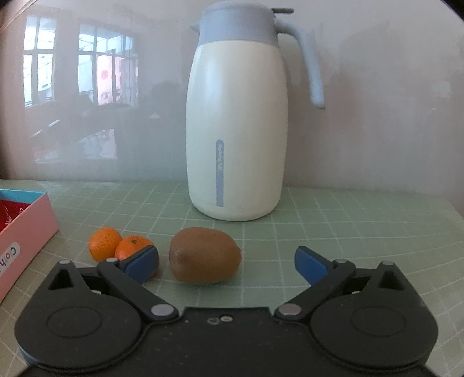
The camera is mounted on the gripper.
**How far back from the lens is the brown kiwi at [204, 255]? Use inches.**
6.5 inches

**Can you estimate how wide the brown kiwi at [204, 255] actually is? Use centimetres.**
6.1 centimetres

